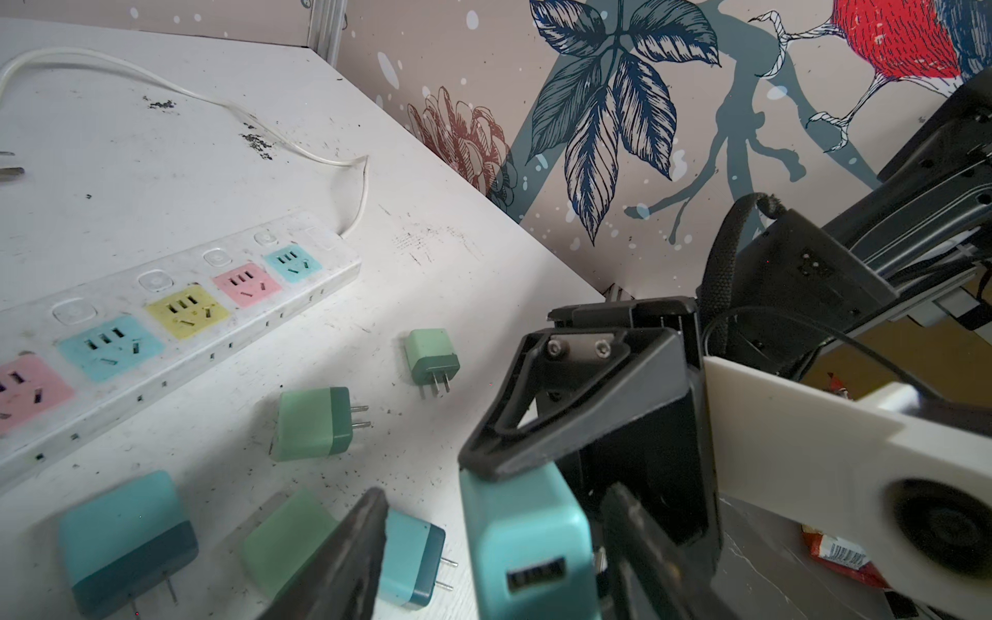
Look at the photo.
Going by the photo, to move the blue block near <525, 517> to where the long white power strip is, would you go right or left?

Left

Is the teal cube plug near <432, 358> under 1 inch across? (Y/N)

N

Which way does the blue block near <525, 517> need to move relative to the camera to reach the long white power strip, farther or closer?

Farther

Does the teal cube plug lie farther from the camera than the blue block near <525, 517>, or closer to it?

Farther

